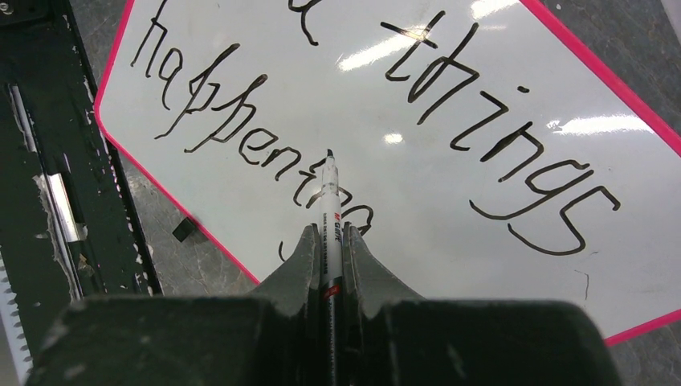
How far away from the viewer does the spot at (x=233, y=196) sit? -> About 300 mm
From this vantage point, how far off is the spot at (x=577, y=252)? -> About 214 mm
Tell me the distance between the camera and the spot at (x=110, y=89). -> About 305 mm
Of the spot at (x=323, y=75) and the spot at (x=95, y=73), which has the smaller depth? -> The spot at (x=323, y=75)
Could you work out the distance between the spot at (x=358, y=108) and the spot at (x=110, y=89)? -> About 231 mm
